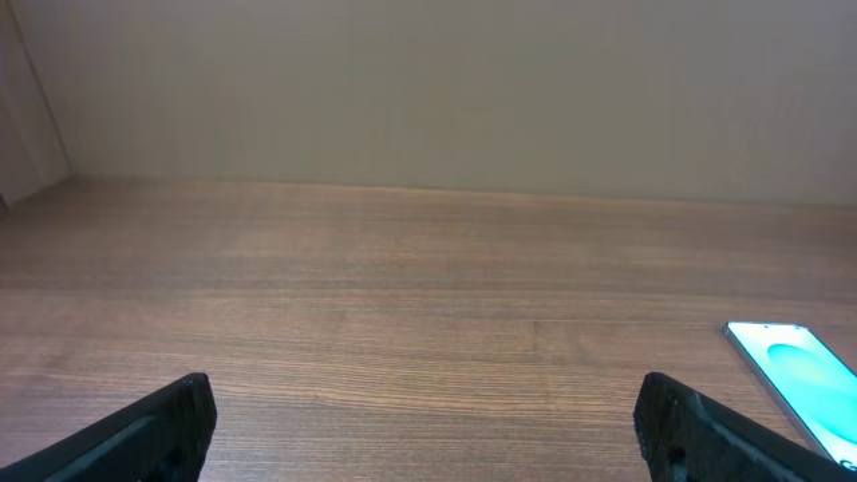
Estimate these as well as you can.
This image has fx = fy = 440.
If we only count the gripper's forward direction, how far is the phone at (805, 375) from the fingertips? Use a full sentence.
Ignoring sideways offset, the phone at (805, 375) is ahead of the fingertips along the gripper's axis by 6.9 inches.

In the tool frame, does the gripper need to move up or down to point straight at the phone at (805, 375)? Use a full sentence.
In the tool frame, pointing straight at the phone at (805, 375) requires the gripper to move down.

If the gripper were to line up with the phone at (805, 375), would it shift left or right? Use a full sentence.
Relative to the end effector, the phone at (805, 375) falls on the right.

